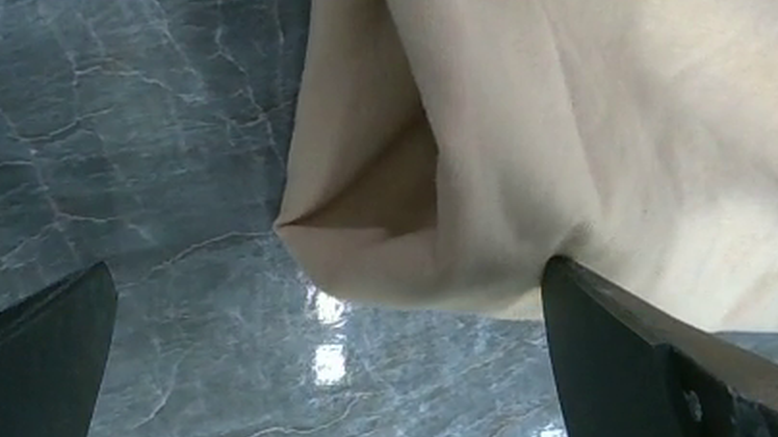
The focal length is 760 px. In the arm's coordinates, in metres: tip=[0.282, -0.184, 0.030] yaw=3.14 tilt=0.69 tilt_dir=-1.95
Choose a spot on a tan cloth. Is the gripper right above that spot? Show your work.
Tan cloth: at (624, 22)
Going straight down, the gripper lands at: (325, 283)
Offset right in the image ~ 0.066 m
Offset up in the image ~ 0.049 m
Image right, in the arm's axes = (cos(yaw), sin(yaw)) = (cos(3.14), sin(3.14)) = (-1.000, 0.002)
Image up, in the arm's axes = (-sin(yaw), cos(yaw)) = (-0.002, -1.000)
Move = offset right * image right + offset up * image up = 0.066 * (-1.000, 0.002) + 0.049 * (-0.002, -1.000) = (-0.066, -0.049) m
Target = tip + move = (0.282, -0.184) + (-0.066, -0.049) = (0.216, -0.233) m
Length of the move = sqrt((-0.066)**2 + (-0.049)**2) = 0.082 m
Lined up (within 0.02 m)? 0.082 >= 0.02, so no
